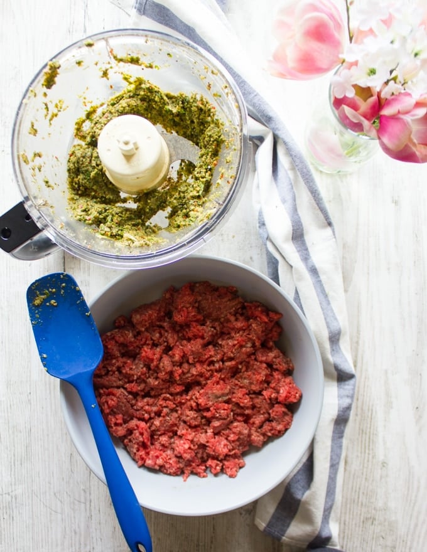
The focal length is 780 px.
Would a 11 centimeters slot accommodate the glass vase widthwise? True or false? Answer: true
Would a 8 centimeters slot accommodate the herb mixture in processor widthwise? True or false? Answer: false
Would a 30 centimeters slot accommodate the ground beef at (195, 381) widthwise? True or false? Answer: true
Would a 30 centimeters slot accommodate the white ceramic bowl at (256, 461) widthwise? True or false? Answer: true
